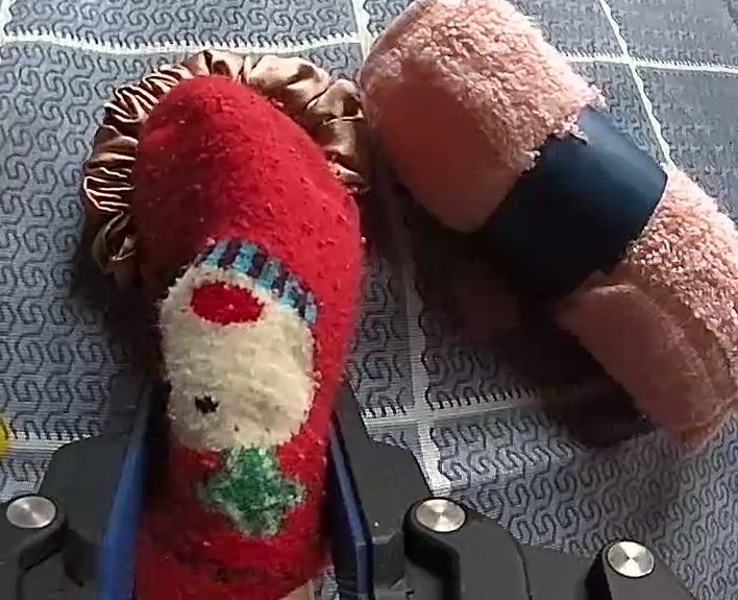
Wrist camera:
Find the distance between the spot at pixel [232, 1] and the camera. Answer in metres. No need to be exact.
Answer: 0.17m
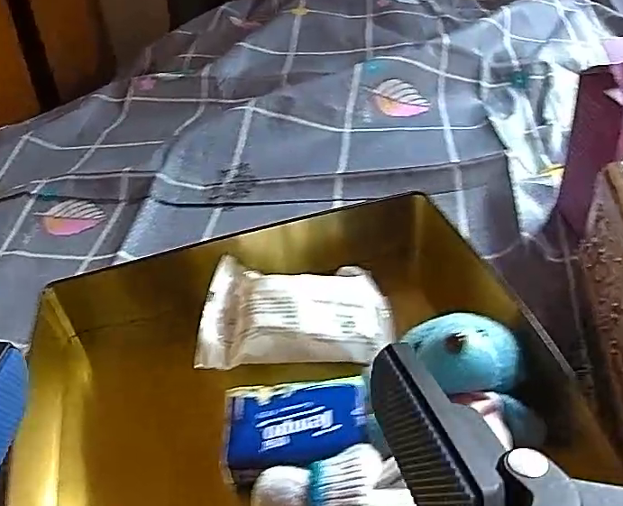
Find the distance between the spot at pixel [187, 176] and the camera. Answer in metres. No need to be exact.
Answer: 0.52m
